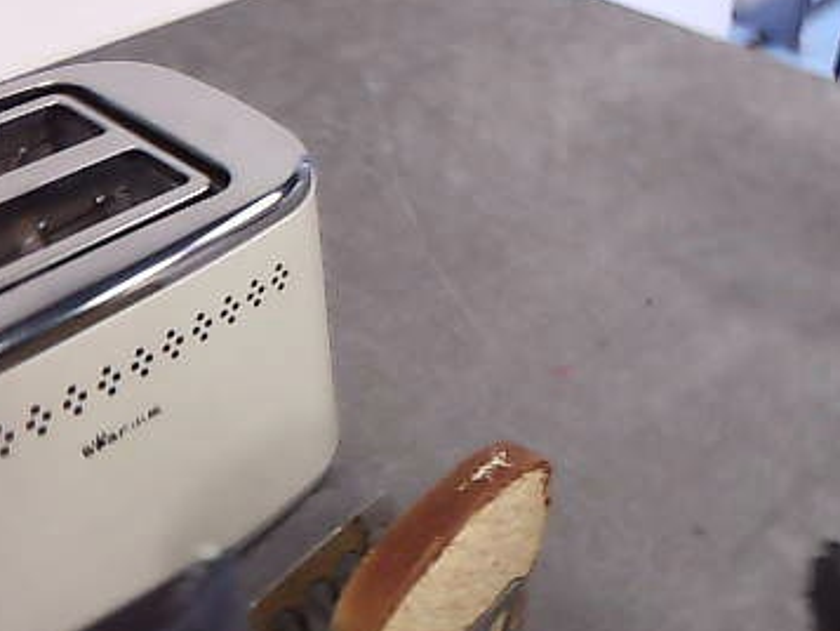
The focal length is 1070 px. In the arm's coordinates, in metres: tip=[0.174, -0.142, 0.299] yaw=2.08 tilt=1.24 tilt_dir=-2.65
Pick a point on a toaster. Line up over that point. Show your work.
Toaster: pixel (43, 436)
Going straight down, the gripper lands: below the picture
Gap right in the picture ≈ -0.158 m
Gap up in the picture ≈ 0.178 m
Picture right, in the arm's axes = (cos(yaw), sin(yaw)) = (cos(2.08), sin(2.08)) = (-0.487, 0.873)
Picture up, in the arm's axes = (-sin(yaw), cos(yaw)) = (-0.873, -0.487)
Move = gap right · picture right + gap up · picture up = -0.158 · (-0.487, 0.873) + 0.178 · (-0.873, -0.487) = (-0.078, -0.225) m
Target = tip + move = (0.174, -0.142) + (-0.078, -0.225) = (0.096, -0.367) m
Distance to move = √((-0.078)² + (-0.225)²) = 0.238 m
Lined up before the move (within 0.02 m)? 0.238 ≥ 0.02, so no
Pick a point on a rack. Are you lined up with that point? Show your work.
Rack: pixel (307, 610)
Going straight down, the gripper lands: below the picture
Gap right in the picture ≈ -0.092 m
Gap up in the picture ≈ 0.213 m
Picture right, in the arm's axes = (cos(yaw), sin(yaw)) = (cos(2.08), sin(2.08)) = (-0.487, 0.873)
Picture up, in the arm's axes = (-sin(yaw), cos(yaw)) = (-0.873, -0.487)
Move = gap right · picture right + gap up · picture up = -0.092 · (-0.487, 0.873) + 0.213 · (-0.873, -0.487) = (-0.141, -0.184) m
Target = tip + move = (0.174, -0.142) + (-0.141, -0.184) = (0.033, -0.326) m
Distance to move = √((-0.141)² + (-0.184)²) = 0.232 m
Lined up (within 0.02 m)? 0.232 ≥ 0.02, so no
